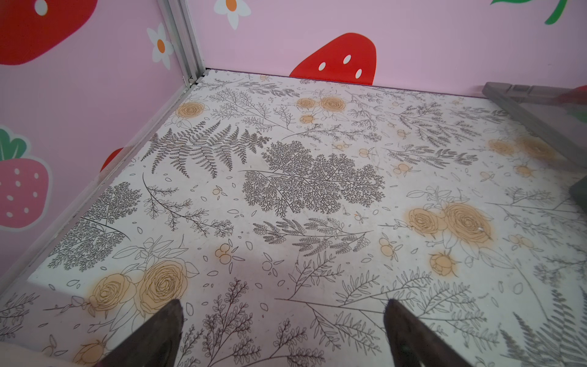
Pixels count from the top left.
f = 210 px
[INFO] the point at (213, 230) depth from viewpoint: 7.8 in
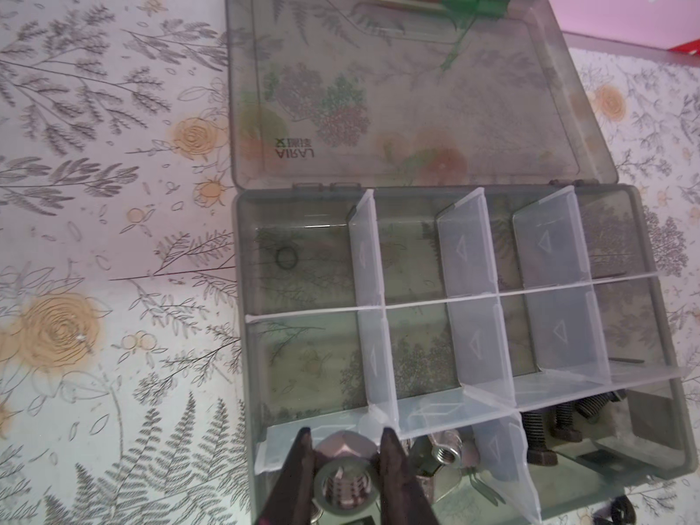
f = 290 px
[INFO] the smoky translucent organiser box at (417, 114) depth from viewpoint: 10.1 in
